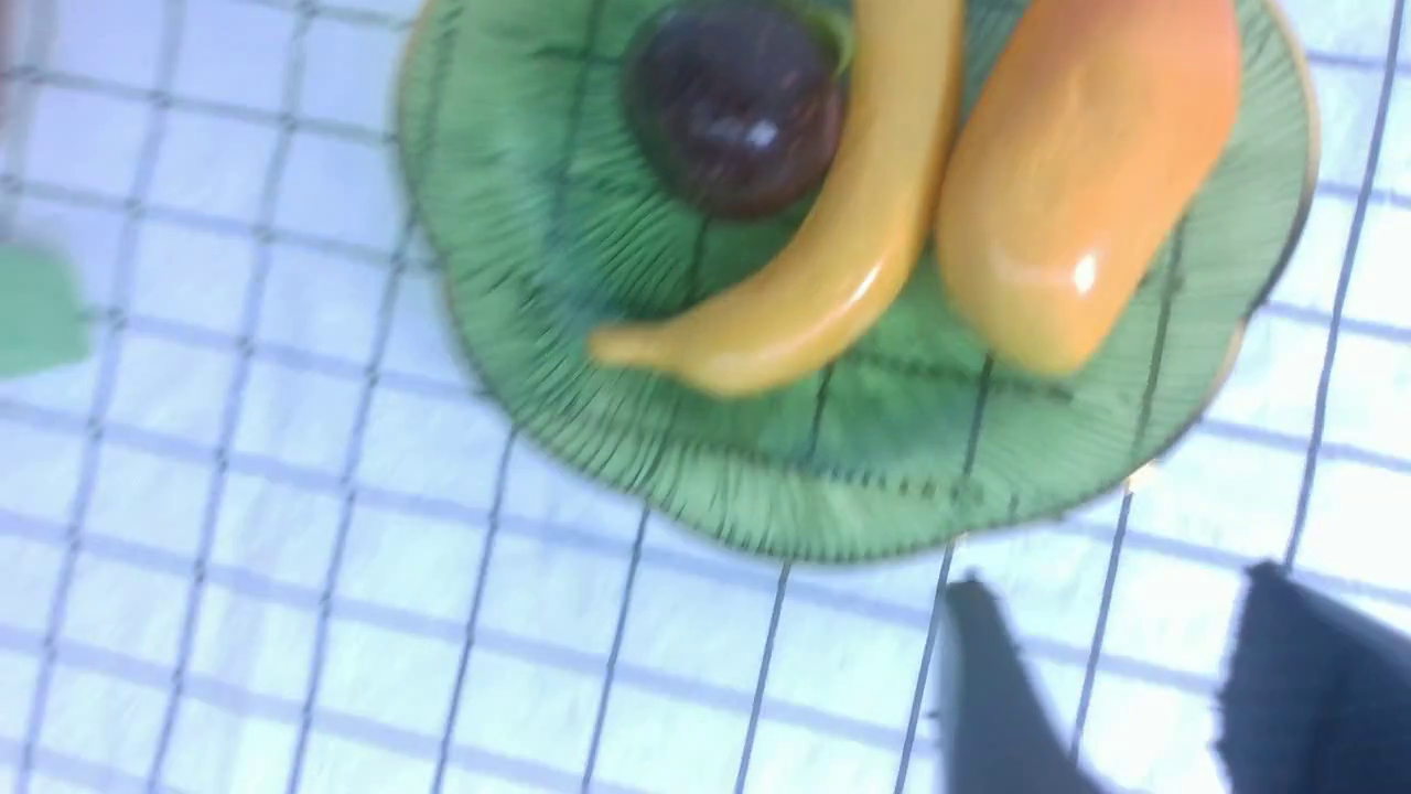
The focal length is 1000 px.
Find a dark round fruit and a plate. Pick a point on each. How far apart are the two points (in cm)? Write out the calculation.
Dark round fruit: pixel (732, 92), depth ≈ 27.0 cm
Plate: pixel (918, 448), depth ≈ 31.4 cm
Gap in the image plane ≈ 11.4 cm
Depth gap = 31.4 - 27.0 = 4.4 cm
Total distance = √(gap in the image plane² + depth gap²) = √(11.4² + 4.4²) = 12.2 cm
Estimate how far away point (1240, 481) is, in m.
0.309
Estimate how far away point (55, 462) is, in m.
0.376
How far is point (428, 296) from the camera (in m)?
0.351
